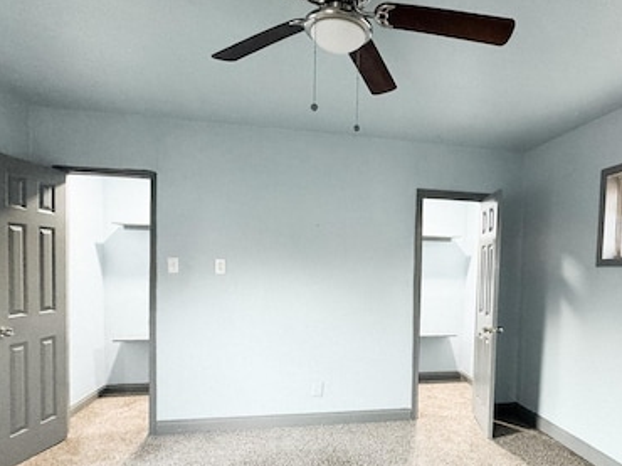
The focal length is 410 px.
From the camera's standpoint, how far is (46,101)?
3.48 metres

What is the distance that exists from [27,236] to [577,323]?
3906 mm

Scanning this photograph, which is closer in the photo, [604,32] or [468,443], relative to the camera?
[604,32]

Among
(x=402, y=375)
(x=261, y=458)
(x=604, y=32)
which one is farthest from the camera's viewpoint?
(x=402, y=375)

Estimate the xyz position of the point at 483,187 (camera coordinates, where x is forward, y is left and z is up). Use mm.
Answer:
(3649, -1604, 397)

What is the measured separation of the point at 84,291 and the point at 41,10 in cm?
262

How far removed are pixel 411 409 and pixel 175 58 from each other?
3.07m

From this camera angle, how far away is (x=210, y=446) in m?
3.08

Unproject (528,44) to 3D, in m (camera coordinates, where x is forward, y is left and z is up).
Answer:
(2.02, -1.09, 0.91)

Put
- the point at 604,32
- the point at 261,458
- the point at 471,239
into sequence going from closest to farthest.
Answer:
the point at 604,32, the point at 261,458, the point at 471,239

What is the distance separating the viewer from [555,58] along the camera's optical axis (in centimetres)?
210

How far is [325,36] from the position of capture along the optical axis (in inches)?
62.6

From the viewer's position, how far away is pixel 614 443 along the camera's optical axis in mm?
2270

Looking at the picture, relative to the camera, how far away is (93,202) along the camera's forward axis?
4439 millimetres

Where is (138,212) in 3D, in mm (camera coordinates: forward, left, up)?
(4480, 1587, 134)

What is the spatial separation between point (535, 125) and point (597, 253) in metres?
1.08

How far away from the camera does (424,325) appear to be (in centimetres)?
468

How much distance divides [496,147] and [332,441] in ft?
9.53

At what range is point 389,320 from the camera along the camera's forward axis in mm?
3501

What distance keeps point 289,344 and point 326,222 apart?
1.07m

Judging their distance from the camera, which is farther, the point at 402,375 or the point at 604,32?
the point at 402,375

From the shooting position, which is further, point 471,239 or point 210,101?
point 471,239

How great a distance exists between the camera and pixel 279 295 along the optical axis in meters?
3.52
